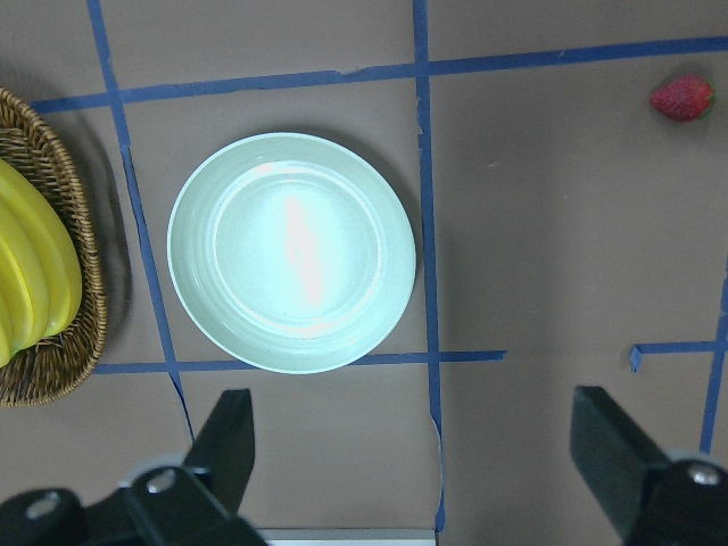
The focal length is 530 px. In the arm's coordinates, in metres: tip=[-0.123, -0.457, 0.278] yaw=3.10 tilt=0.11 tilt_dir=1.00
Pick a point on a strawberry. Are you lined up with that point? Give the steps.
Strawberry: at (684, 99)
Going straight down, the gripper lands at: (414, 215)
Error right in the picture: about 0.183 m
Error up in the picture: about 0.084 m
Picture right, in the arm's axes = (cos(yaw), sin(yaw)) = (cos(3.10), sin(3.10)) = (-0.999, 0.042)
Picture up, in the arm's axes = (-sin(yaw), cos(yaw)) = (-0.042, -0.999)
Move = error right * picture right + error up * picture up = 0.183 * (-0.999, 0.042) + 0.084 * (-0.042, -0.999) = (-0.186, -0.076) m
Goal = tip + move = (-0.123, -0.457) + (-0.186, -0.076) = (-0.309, -0.533) m
Length of the move = sqrt((-0.186)^2 + (-0.076)^2) = 0.201 m
Lined up (within 0.02 m)? 0.201 >= 0.02, so no
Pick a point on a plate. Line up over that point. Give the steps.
Plate: at (291, 256)
Going straight down, the gripper lands at: (414, 215)
Error right in the picture: about -0.100 m
Error up in the picture: about -0.031 m
Picture right, in the arm's axes = (cos(yaw), sin(yaw)) = (cos(3.10), sin(3.10)) = (-0.999, 0.042)
Picture up, in the arm's axes = (-sin(yaw), cos(yaw)) = (-0.042, -0.999)
Move = error right * picture right + error up * picture up = -0.100 * (-0.999, 0.042) + (-0.031) * (-0.042, -0.999) = (0.101, 0.027) m
Goal = tip + move = (-0.123, -0.457) + (0.101, 0.027) = (-0.022, -0.430) m
Length of the move = sqrt(0.101^2 + 0.027^2) = 0.105 m
Lined up before moving (within 0.02 m)? 0.105 >= 0.02, so no
